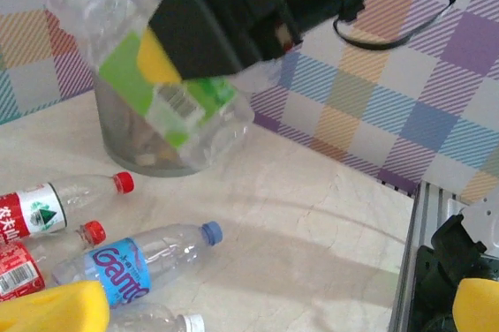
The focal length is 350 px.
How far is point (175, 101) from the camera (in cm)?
22.5
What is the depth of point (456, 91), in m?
0.66
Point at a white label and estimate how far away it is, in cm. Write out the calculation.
Position in the image: (41, 210)
Endpoints: (35, 188), (49, 232)
Apparent size = √((49 - 35)² + (232 - 188)²) = 46 px
Real size ≈ 5.7 cm
Depth = focal length × real size / apparent size = 350 × 5.7 / 46 = 43.4 cm
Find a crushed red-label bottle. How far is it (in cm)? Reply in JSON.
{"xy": [20, 275], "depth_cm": 35.3}
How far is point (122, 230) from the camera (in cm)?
48.5
